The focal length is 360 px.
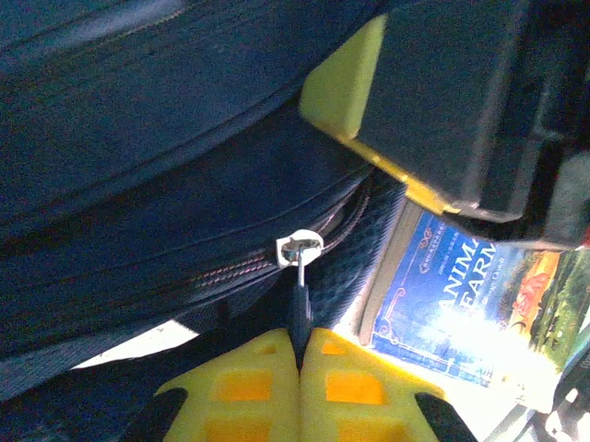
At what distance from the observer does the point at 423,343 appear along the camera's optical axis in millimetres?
230

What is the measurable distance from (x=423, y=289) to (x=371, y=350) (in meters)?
0.051

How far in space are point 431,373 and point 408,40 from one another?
0.706 ft

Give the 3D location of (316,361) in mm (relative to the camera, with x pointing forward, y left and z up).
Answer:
(73, -4, -29)

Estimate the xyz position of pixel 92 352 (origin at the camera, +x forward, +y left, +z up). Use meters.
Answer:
(0.101, 0.058, -0.038)

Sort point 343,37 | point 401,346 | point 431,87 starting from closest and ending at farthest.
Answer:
point 431,87 → point 343,37 → point 401,346

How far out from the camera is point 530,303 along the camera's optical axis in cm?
27.6

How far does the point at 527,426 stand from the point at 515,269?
5.80 inches

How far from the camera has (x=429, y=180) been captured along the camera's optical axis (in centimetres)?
8.8

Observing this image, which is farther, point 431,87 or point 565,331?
point 565,331

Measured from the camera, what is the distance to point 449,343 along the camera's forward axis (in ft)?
0.790

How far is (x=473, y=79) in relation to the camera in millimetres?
85

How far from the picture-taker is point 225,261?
0.106 m

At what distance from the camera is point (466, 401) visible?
0.261 meters

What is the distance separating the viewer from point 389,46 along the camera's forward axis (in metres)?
0.095

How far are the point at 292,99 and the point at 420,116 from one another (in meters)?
0.051

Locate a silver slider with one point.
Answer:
(300, 249)

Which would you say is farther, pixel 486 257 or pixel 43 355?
pixel 486 257
